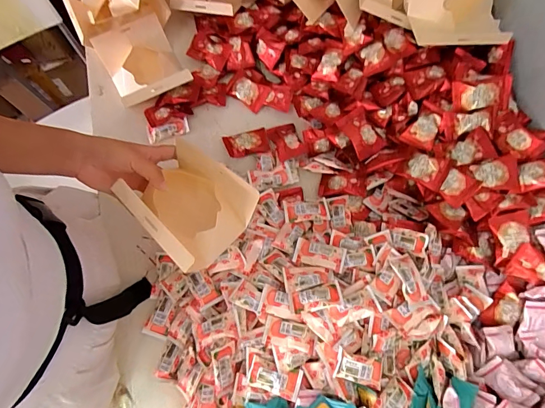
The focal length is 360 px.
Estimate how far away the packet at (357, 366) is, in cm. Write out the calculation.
Endpoints: (337, 361), (381, 374)
Physical span ~ 6.2 cm
Span in the image = sqrt((381 - 337)**2 + (374 - 361)**2) = 46 px
Distance = focal length * physical span / span in the image = 360 * 6.2 / 46 = 48.5 cm
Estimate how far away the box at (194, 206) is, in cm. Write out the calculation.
Endpoints: (120, 179), (202, 268)
Physical span ~ 14.7 cm
Span in the image = sqrt((202 - 120)**2 + (268 - 179)**2) = 121 px
Distance = focal length * physical span / span in the image = 360 * 14.7 / 121 = 43.7 cm
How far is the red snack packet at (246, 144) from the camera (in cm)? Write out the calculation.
Endpoints: (226, 148), (268, 139)
Physical span ~ 7.8 cm
Span in the image = sqrt((268 - 226)**2 + (148 - 139)**2) = 43 px
Distance = focal length * physical span / span in the image = 360 * 7.8 / 43 = 65.3 cm
